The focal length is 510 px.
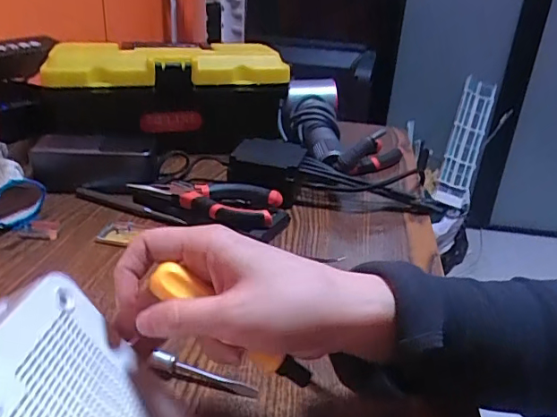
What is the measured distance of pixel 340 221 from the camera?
533 millimetres

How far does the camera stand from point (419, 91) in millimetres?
1502

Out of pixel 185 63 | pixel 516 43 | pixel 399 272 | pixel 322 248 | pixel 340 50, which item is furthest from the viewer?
pixel 516 43

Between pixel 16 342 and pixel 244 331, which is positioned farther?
pixel 244 331

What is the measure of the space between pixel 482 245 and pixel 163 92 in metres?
1.331

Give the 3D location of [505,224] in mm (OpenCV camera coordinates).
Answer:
(784, 54, 1745)

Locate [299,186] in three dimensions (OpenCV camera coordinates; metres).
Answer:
(0.023, -0.024, 0.548)

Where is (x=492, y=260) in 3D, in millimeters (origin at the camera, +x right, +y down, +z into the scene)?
(688, 168, 1620)

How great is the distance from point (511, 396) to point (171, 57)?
46.8 centimetres

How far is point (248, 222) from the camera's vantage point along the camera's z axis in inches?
18.58

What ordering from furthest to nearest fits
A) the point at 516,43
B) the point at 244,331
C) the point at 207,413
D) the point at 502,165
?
the point at 502,165
the point at 516,43
the point at 207,413
the point at 244,331

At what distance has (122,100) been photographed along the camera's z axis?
0.569m

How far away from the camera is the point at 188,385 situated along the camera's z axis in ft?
1.084

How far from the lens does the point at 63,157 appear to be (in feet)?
1.707

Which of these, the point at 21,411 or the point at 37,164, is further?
the point at 37,164

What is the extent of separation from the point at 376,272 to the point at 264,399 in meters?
0.121

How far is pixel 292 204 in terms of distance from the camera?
1.847 ft

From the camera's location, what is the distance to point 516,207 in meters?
1.736

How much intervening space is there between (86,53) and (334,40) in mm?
748

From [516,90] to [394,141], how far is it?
1.002 meters

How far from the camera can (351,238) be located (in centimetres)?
51.4

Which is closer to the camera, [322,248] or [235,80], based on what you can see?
[322,248]

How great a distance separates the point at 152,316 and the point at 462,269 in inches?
58.30
